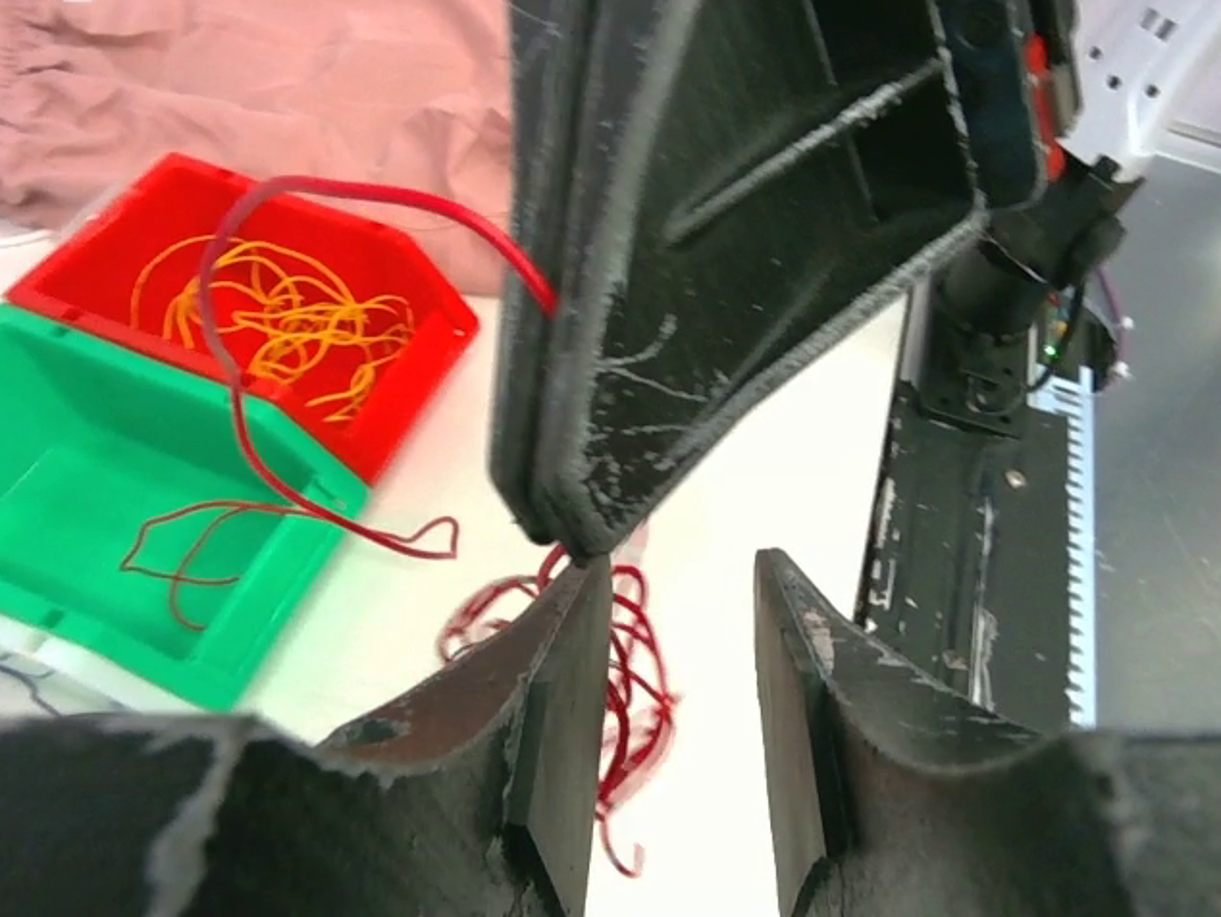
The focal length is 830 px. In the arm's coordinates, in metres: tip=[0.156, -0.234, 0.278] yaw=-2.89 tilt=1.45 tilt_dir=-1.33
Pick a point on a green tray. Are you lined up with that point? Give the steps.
Green tray: at (45, 440)
Going straight down, the gripper lands at: (679, 561)
Offset right in the picture ≈ -0.300 m
Offset up in the picture ≈ 0.169 m
Picture right, in the arm's axes = (cos(yaw), sin(yaw)) = (cos(-2.89), sin(-2.89)) = (-0.969, -0.249)
Picture up, in the arm's axes = (-sin(yaw), cos(yaw)) = (0.249, -0.969)
Move = offset right · picture right + offset up · picture up = -0.300 · (-0.969, -0.249) + 0.169 · (0.249, -0.969) = (0.333, -0.089) m
New position = tip + move = (0.156, -0.234) + (0.333, -0.089) = (0.489, -0.323) m
Distance to move = √(0.333² + (-0.089)²) = 0.345 m
Lined up (within 0.02 m)? 0.345 ≥ 0.02, so no
